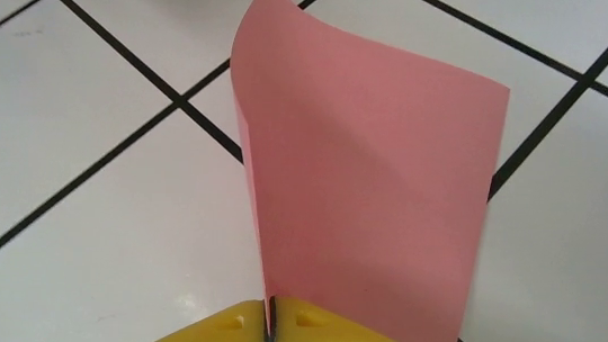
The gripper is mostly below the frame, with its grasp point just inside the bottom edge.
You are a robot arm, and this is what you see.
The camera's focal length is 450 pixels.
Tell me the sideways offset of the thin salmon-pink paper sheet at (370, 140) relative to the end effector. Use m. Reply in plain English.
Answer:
Maybe 0.034 m right.
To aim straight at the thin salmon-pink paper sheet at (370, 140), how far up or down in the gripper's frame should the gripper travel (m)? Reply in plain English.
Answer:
That's 0.014 m up, gripper frame.
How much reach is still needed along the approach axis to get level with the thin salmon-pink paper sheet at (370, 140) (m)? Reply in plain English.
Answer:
Estimated 0.066 m.
